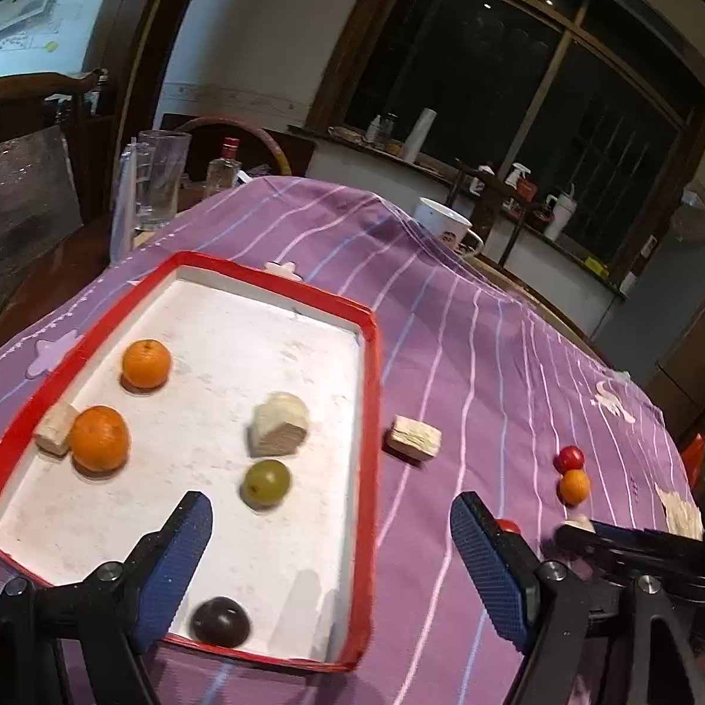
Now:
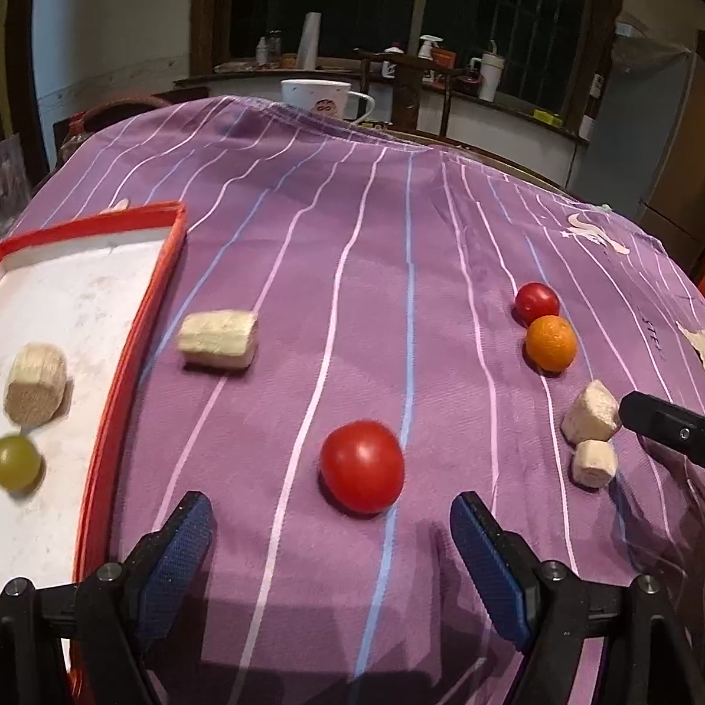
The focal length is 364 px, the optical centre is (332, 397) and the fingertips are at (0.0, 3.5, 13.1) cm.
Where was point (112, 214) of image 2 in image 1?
[309, 289]
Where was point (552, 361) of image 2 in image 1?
[573, 498]
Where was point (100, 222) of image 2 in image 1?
[292, 287]
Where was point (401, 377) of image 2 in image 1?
[498, 490]
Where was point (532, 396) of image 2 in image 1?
[558, 516]
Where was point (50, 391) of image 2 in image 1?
[305, 438]
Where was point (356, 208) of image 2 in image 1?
[469, 354]
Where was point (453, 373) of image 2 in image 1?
[522, 492]
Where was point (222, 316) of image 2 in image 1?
[422, 427]
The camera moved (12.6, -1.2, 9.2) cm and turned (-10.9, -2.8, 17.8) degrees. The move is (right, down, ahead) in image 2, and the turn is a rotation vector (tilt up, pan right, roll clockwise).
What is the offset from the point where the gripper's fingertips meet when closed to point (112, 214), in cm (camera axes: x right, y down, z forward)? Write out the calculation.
Match in image 1: (309, 289)
Lens distortion: too large to triangulate
Depth by eye: about 21.8 cm
Right of the camera: about -17.1 cm
Down from the camera: about -14.2 cm
From the fingertips = (right, down, depth) - fingertips = (-17.1, -14.2, 21.8) - (0.0, 3.5, 13.1) = (-17.1, -17.7, 8.7) cm
Between the fingers? no
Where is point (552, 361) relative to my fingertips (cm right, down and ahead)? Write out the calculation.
Match in image 1: (573, 498)
Lens distortion: too large to triangulate
Depth by eye: about 18.2 cm
Right of the camera: about 12.7 cm
Down from the camera: about -2.1 cm
From the fingertips = (right, down, depth) - fingertips = (12.7, -2.1, 18.2) - (0.0, 3.5, 13.1) = (12.7, -5.6, 5.1) cm
Between the fingers? no
